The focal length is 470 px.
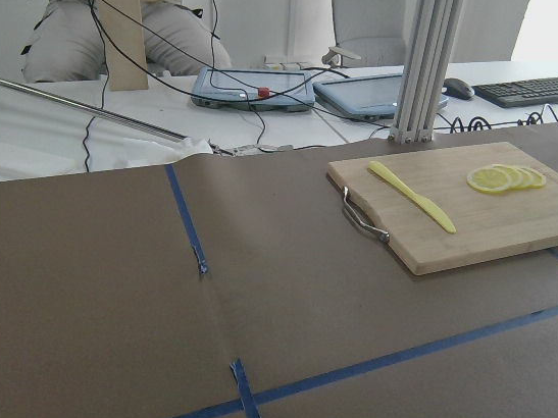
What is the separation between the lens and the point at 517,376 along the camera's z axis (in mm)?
400

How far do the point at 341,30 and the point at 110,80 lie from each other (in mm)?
1355

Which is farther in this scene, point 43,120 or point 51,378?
point 43,120

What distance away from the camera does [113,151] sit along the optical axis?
921 millimetres

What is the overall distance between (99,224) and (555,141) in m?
0.762

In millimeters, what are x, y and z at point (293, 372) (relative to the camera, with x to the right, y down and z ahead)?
(12, 137, 395)

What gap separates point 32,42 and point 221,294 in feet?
3.826

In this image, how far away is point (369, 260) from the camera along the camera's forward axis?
0.522 metres

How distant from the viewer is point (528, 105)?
4.195 feet

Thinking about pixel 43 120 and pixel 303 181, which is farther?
pixel 43 120

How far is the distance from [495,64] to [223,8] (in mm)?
1435

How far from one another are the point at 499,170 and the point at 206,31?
107.4cm

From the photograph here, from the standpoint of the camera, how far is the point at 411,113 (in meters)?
0.744

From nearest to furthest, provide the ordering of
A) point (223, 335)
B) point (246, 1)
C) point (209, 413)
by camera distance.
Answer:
1. point (209, 413)
2. point (223, 335)
3. point (246, 1)

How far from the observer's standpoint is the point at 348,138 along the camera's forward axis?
40.82 inches

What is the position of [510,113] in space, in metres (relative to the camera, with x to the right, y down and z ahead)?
(0.604, -0.249, 1.219)

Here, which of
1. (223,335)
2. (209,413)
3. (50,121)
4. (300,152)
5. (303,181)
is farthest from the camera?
(50,121)

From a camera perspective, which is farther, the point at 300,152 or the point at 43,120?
the point at 43,120

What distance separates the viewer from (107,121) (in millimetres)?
1034

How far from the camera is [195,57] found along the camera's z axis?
1.413 m

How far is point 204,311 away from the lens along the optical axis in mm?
448

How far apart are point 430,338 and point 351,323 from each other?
74 mm

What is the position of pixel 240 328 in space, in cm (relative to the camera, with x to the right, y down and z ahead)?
(-3.5, 10.9, 43.2)
